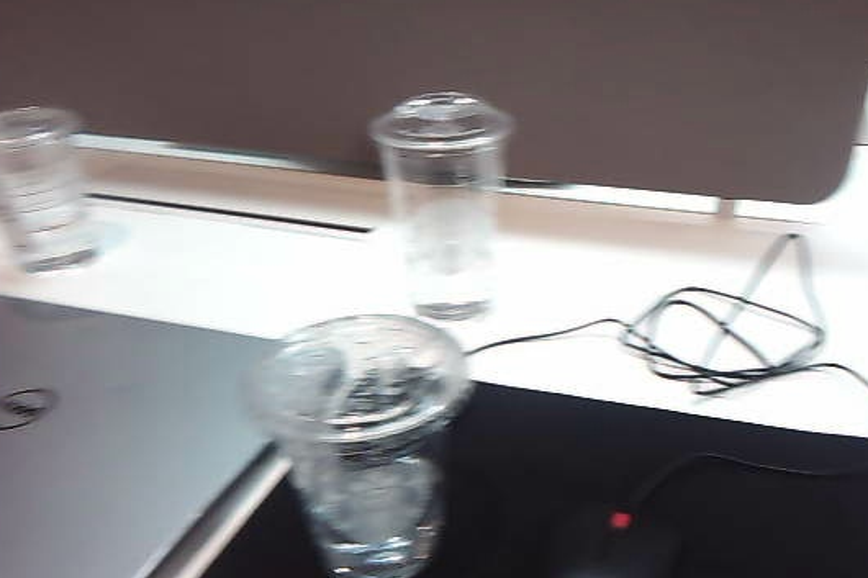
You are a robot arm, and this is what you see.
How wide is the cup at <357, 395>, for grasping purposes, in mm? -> Approximately 81 millimeters.
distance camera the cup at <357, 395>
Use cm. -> The depth is 30.4 centimeters.
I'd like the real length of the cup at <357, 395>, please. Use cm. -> Around 12.0 centimeters long.
